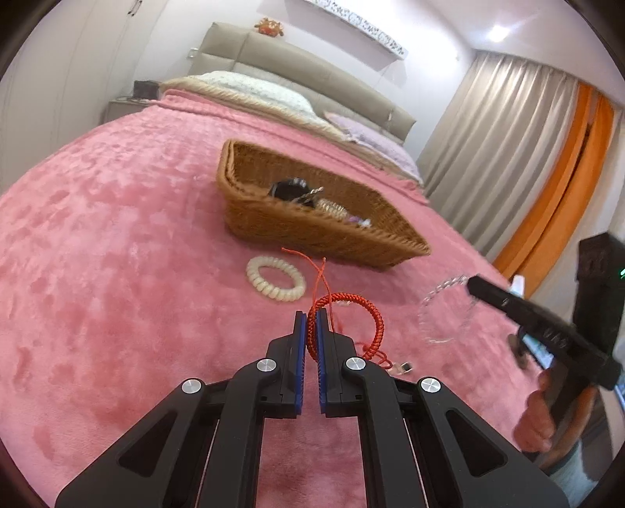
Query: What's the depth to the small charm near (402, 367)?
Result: About 19.2 centimetres.
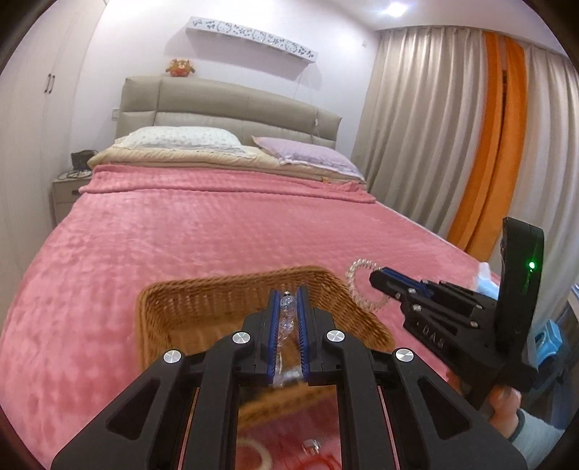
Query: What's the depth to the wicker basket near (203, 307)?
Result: About 26.9 centimetres.
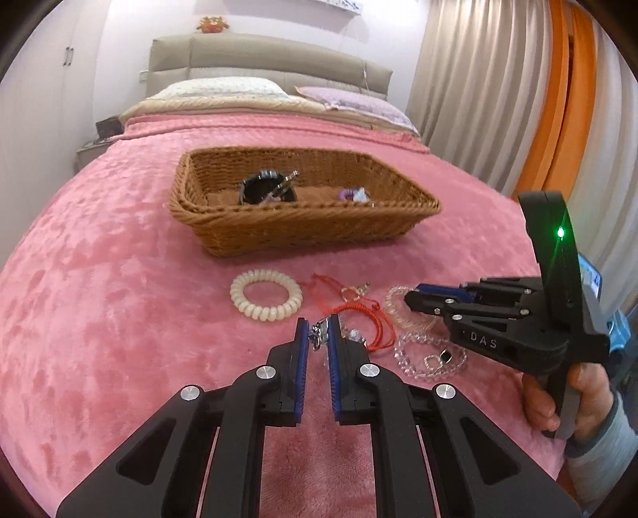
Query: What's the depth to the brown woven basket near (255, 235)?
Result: About 19.5 centimetres.
